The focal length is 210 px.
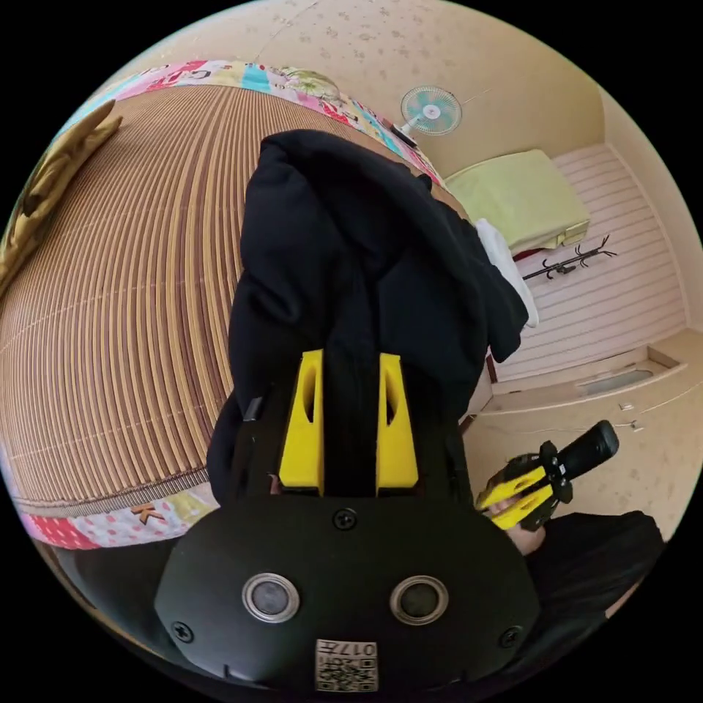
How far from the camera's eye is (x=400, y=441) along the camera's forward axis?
0.240ft

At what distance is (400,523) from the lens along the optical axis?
4.4 centimetres

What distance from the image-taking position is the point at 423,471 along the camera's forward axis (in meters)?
0.06

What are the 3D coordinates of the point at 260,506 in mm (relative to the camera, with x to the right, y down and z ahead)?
(-28, 42, 47)

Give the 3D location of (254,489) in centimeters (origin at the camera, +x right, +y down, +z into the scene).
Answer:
(-3.4, 4.3, 5.5)

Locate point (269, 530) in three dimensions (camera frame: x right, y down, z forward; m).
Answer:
(-0.023, 0.046, 0.041)

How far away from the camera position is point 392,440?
0.07 metres

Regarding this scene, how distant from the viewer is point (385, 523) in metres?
0.04

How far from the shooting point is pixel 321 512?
1.84 inches

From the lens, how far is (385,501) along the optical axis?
0.05m

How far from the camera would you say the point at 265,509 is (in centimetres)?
4.6

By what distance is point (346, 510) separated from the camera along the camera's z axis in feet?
0.16
